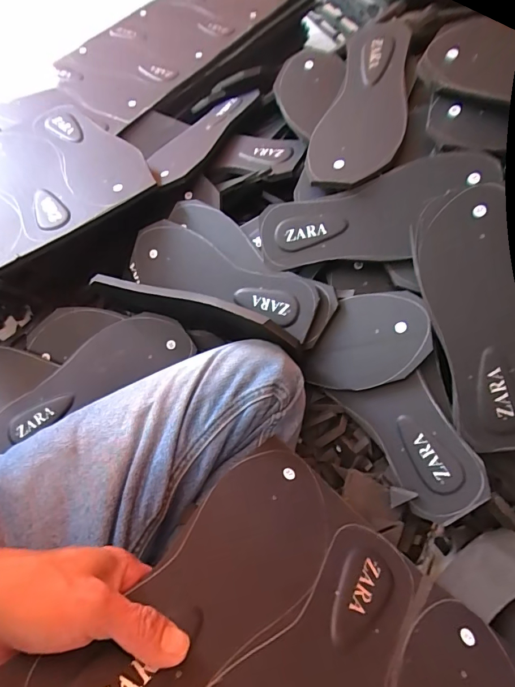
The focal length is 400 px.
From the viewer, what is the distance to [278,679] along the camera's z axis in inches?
9.52

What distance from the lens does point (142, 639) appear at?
213 mm

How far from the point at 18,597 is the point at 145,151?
1.845 feet

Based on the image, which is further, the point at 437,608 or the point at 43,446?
the point at 43,446

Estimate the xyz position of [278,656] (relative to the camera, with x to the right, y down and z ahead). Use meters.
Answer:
(0.013, 0.195, 0.251)

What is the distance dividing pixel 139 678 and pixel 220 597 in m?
0.062

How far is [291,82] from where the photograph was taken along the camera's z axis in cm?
52.8

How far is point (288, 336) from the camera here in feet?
1.303

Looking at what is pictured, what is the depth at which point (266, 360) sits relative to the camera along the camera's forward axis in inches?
15.22

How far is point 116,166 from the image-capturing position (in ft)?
1.709

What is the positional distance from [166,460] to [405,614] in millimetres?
219

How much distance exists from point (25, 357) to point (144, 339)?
0.155 metres

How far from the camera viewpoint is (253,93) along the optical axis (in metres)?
0.590

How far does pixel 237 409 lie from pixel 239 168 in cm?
33.5

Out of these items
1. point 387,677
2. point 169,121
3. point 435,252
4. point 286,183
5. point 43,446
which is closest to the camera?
point 387,677

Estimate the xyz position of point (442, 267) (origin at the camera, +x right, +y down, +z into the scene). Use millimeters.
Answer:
(195, -80, 424)

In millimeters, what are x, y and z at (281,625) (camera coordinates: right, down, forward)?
(16, 185, 264)

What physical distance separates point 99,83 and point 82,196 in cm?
31.8

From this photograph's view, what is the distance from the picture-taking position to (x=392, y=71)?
0.462 metres

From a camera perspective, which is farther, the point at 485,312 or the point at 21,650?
the point at 485,312

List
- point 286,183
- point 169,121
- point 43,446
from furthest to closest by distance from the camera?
point 169,121 > point 286,183 > point 43,446

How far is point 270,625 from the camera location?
26.1cm
